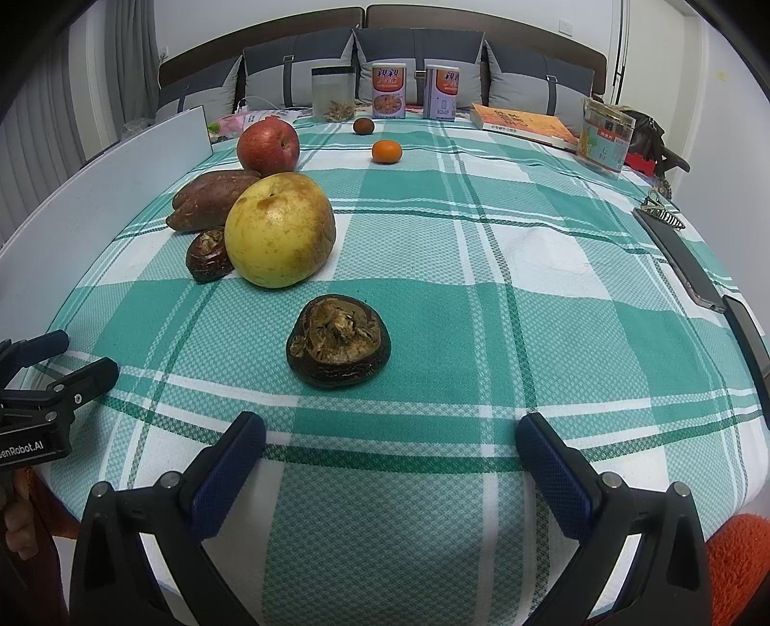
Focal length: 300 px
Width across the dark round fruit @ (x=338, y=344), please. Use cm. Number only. 4.0
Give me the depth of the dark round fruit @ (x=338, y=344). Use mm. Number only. 107
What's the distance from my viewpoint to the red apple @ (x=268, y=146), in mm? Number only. 225
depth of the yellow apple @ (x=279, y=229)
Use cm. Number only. 12.7
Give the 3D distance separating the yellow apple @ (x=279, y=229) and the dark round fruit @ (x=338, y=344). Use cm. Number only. 6.5
